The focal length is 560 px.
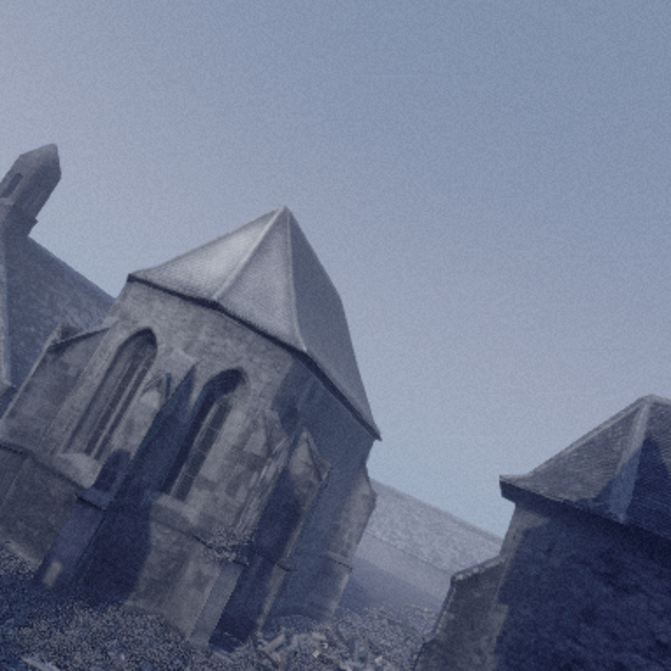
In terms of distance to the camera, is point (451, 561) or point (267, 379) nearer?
point (267, 379)

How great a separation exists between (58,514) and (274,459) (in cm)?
522

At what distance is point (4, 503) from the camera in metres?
13.4

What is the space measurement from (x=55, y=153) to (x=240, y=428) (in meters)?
18.1

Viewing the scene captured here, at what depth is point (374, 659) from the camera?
65.6ft

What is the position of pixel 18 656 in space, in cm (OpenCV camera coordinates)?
(-516, 522, 897)

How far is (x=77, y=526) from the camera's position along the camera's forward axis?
460 inches

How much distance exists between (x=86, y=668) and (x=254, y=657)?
549 centimetres

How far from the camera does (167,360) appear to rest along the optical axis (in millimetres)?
13605

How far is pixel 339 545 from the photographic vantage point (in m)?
22.8

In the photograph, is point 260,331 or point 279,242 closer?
point 260,331

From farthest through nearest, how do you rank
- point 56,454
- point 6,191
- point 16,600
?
point 6,191 → point 56,454 → point 16,600

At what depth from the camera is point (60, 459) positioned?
44.8 ft

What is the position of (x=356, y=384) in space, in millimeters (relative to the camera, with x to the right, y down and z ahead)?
(809, 1993, 22587)

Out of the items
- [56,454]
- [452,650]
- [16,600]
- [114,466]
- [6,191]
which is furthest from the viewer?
[6,191]

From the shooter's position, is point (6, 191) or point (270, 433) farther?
point (6, 191)

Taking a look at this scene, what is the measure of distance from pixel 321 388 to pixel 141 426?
252 inches

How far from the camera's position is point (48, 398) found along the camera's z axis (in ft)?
45.7

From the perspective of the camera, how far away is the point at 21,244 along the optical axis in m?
24.2

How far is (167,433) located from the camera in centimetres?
1359

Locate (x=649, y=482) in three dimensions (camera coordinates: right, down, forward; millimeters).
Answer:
(8284, 3914, 15180)

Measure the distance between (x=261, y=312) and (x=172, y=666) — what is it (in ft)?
27.6

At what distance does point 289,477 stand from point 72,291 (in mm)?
16579
